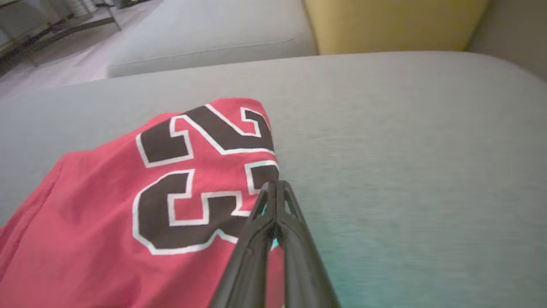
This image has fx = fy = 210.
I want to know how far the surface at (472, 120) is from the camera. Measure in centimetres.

about 21.9 centimetres

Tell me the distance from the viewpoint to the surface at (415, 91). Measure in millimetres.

about 258 millimetres

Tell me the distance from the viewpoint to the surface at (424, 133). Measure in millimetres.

about 212 millimetres

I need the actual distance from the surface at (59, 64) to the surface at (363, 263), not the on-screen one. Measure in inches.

about 92.3 inches

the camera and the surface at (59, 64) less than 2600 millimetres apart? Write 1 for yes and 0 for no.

1

